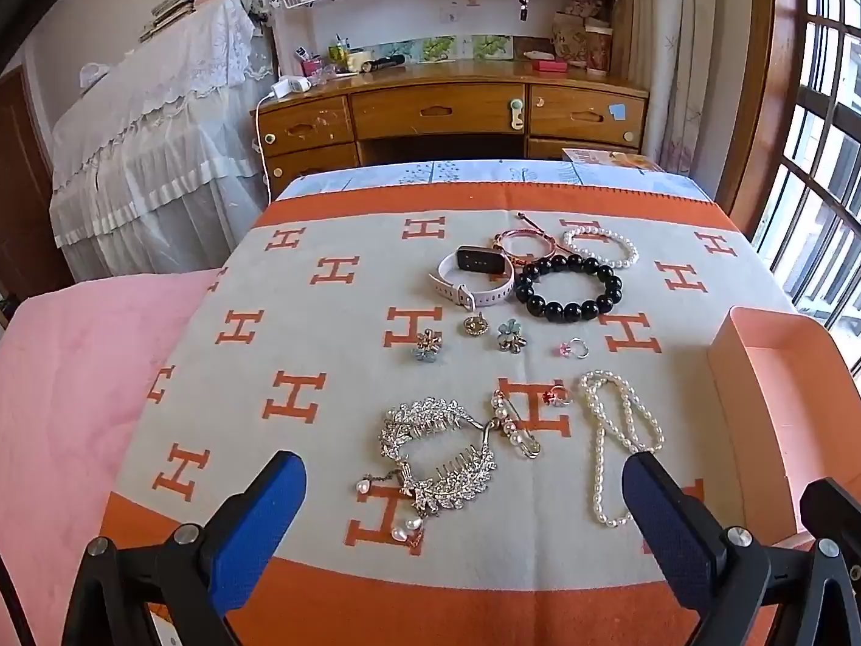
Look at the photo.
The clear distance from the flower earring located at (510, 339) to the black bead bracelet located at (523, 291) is 25 millimetres.
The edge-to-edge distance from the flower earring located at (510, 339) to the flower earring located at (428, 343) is 44 millimetres.
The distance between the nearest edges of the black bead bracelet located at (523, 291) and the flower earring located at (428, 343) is 75 millimetres.
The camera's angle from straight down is 45 deg.
